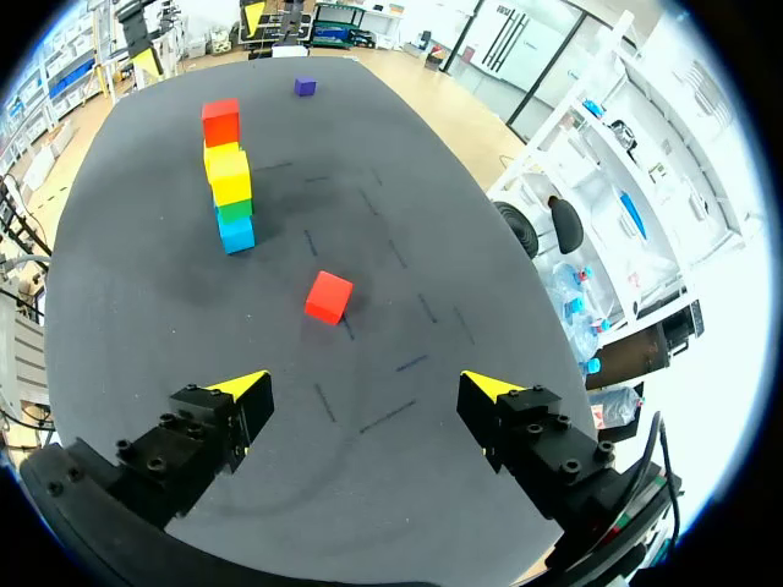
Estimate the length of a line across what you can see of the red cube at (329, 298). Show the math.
Real size: about 2.9 cm
Edges: (311, 291), (345, 305)
Size in pixels = sqrt((345 - 311)^2 + (305 - 291)^2) = 37 px
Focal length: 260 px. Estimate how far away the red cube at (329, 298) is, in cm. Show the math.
Depth = focal length * real size / size in pixels = 260 * 2.9 / 37 = 20.4 cm
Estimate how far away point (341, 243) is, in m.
0.261
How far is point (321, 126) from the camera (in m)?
0.339
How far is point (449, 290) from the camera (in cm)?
27.5
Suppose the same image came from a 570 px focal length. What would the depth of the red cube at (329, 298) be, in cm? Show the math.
Depth = focal length * real size / size in pixels = 570 * 2.9 / 37 = 44.7 cm
